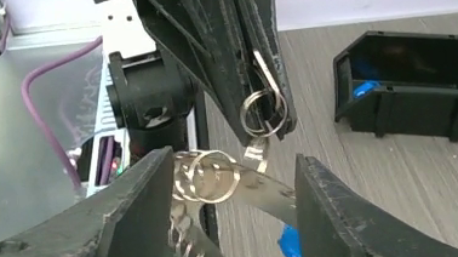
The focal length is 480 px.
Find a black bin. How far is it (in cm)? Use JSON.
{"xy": [414, 96], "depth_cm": 53.1}
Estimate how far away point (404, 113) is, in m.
0.554
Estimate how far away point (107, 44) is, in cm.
46.1
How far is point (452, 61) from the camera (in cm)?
61.9
